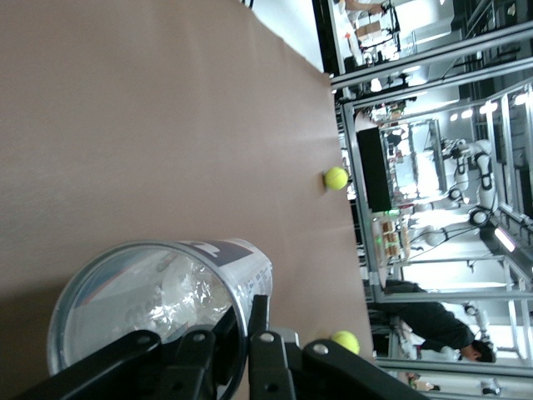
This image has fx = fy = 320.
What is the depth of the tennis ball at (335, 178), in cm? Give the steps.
Actual size ≈ 6.8 cm
Endpoints: (324, 178), (347, 178)
Size in the image = 347 - 324 = 23 px
Depth = focal length · actual size / size in the image = 320 · 6.8 / 23 = 94.6 cm
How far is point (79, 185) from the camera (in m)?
0.24
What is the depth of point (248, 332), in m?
0.13
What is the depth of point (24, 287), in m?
0.20
